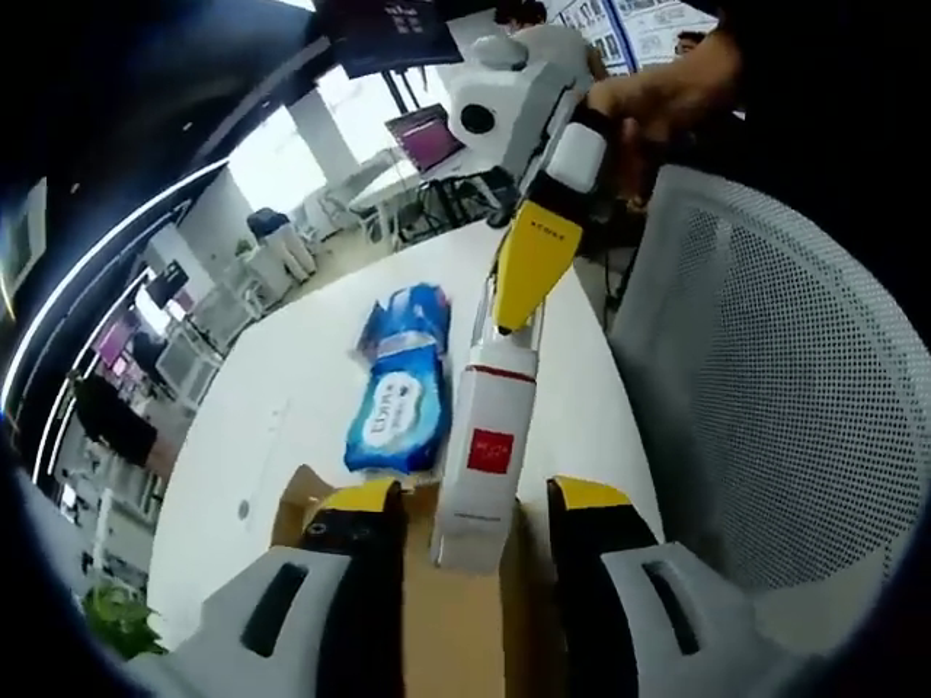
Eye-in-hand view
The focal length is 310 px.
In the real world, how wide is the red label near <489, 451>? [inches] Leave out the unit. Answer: 0.6
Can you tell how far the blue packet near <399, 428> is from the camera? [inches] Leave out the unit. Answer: 13.3
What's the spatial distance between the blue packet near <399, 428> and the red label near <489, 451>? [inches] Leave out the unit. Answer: 10.1
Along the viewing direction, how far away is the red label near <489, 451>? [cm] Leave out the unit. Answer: 10.5
